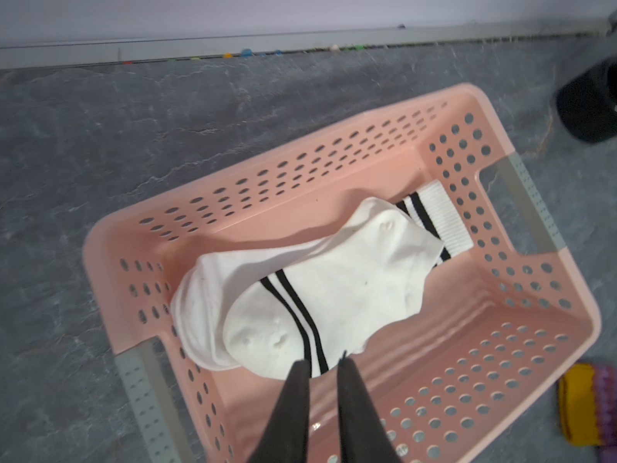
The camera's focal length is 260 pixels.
Depth-wise, of the point at (49, 56) and the point at (156, 406), the nearer is the point at (156, 406).
The nearer to the camera, of the point at (220, 323) and the point at (356, 238), is the point at (220, 323).
Looking through the camera, the point at (28, 229) is about 8.3 inches away.
Along the camera's viewing axis, the point at (76, 316) is 8.1 inches out.
Along the camera's viewing axis, the point at (389, 248) is 8.9 inches out.
From the point at (220, 323) to the point at (156, 406) it is 2.5 inches.
